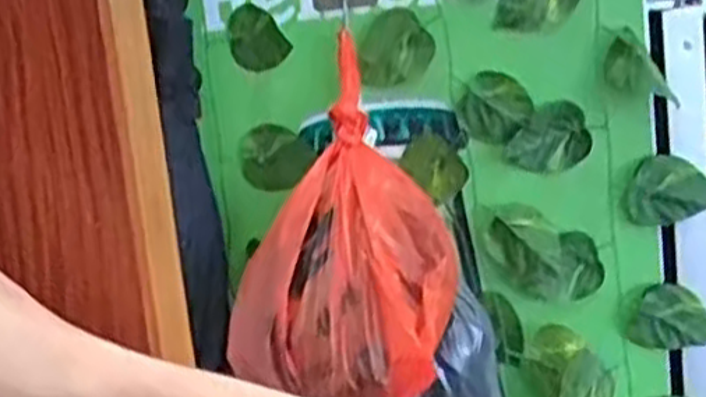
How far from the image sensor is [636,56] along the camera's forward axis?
35.54 inches

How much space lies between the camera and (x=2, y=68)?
40.1cm

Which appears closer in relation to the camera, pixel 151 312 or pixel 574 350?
pixel 151 312

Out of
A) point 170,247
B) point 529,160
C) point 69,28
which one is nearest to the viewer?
point 69,28

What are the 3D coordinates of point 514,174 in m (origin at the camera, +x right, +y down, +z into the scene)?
(0.155, -0.023, 0.926)

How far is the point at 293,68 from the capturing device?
0.947m

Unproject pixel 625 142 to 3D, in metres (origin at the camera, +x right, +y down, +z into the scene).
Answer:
(0.254, -0.052, 0.899)

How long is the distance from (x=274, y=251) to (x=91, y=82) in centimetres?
47.3

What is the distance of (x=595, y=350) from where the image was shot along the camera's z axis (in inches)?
37.88

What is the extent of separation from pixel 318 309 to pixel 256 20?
297mm

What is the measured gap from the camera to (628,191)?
92.4cm

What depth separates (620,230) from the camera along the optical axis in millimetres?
938

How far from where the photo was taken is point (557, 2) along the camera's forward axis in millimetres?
907

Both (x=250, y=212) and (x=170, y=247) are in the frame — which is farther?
(x=250, y=212)

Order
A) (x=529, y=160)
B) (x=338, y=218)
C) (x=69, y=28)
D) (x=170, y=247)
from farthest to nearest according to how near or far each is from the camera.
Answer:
(x=529, y=160), (x=338, y=218), (x=170, y=247), (x=69, y=28)

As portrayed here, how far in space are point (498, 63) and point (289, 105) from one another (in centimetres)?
20.9

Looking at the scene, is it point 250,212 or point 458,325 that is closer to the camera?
point 458,325

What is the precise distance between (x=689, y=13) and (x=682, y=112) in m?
0.128

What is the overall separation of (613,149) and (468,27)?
178mm

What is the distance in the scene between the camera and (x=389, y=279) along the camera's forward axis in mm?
787

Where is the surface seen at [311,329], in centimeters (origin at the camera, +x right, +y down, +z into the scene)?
(-3.5, 11.0, 81.0)

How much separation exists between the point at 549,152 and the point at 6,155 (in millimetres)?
619

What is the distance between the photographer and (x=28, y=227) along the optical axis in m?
0.416
